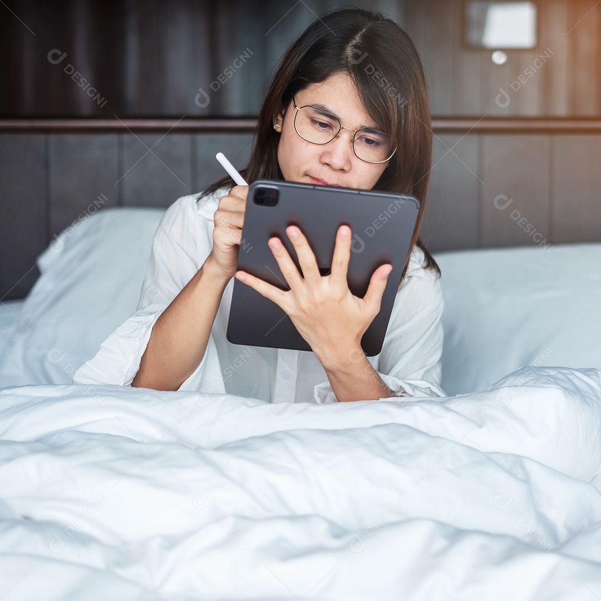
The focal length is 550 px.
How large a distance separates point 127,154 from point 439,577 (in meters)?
1.30

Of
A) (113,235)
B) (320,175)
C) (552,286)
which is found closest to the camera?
(320,175)

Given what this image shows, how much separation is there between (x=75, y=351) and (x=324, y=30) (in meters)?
0.73

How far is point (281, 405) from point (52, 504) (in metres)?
0.26

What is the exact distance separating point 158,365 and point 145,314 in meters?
0.09

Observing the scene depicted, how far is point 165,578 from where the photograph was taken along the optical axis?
0.40 m

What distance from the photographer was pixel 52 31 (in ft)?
4.63

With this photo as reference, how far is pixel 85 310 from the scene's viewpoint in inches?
44.2

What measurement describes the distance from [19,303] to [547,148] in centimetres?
135

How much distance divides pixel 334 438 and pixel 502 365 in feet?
1.76

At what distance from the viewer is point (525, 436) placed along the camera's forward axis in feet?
1.82

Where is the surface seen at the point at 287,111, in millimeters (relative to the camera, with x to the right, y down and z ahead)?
(-20, -299, 876)

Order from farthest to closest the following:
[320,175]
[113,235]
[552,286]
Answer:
[113,235], [552,286], [320,175]

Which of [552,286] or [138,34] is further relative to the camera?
[138,34]

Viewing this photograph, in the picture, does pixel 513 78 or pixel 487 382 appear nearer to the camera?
pixel 487 382

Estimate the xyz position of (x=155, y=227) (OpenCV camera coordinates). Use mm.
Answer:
(-328, -166, 1255)

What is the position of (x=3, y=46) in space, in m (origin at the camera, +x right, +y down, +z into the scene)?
(-0.75, -0.64, 1.40)

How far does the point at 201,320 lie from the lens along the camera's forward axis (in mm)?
763

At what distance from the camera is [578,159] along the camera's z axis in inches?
55.8

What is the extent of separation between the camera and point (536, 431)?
56 centimetres

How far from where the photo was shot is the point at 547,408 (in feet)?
1.87

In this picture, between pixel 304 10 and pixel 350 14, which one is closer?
pixel 350 14

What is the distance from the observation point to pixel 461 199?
1431mm
